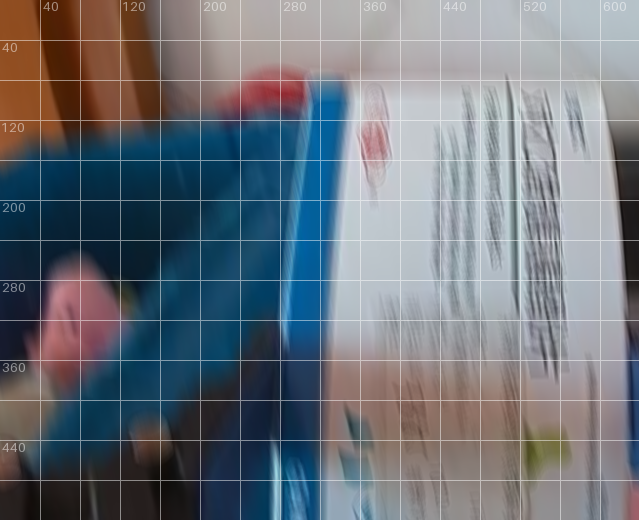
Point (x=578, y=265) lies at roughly 10.7cm from the camera.
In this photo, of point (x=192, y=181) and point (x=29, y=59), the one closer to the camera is point (x=192, y=181).
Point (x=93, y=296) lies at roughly 40.9cm from the camera.
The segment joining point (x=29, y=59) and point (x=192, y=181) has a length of 34.7cm.
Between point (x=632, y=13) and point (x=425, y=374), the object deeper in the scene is point (x=632, y=13).
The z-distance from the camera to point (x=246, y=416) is 9.5cm.
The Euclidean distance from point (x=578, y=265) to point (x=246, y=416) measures 7.3cm.
